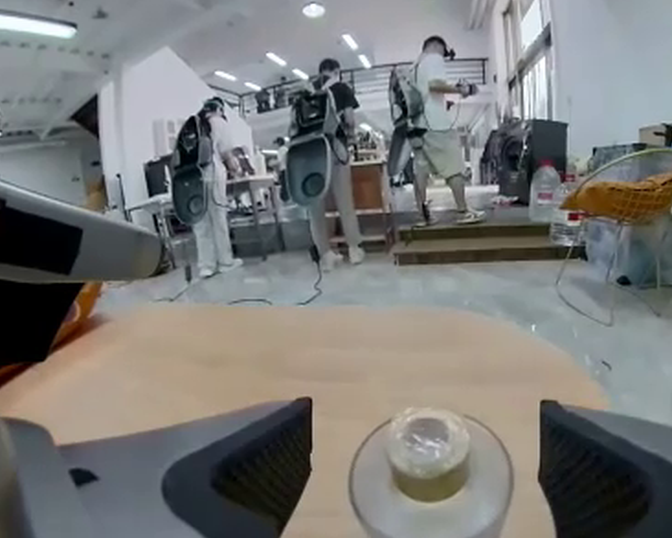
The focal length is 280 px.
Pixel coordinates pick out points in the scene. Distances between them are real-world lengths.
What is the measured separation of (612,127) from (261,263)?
129.98 inches

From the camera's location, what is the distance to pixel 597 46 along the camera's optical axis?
1312mm

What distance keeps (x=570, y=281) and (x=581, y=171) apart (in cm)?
107.0

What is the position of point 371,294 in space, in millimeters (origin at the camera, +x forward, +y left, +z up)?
(1536, -193, -144)

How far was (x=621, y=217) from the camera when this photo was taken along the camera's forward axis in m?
0.671

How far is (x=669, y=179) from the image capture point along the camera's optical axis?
516 millimetres

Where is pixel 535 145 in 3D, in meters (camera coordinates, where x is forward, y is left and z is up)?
(1.855, -1.660, 1.112)

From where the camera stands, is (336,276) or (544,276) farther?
(336,276)

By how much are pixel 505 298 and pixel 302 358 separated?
1225 mm

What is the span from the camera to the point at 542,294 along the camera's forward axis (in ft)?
3.629

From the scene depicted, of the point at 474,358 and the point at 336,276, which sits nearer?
the point at 474,358

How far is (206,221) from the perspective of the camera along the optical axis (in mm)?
2386

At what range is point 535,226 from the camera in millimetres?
1718

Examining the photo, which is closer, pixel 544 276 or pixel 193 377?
pixel 193 377

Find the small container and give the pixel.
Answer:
(430, 500)

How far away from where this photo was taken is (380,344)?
0.293 metres

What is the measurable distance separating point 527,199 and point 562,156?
53.8 cm

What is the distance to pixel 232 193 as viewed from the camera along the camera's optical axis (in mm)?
2547
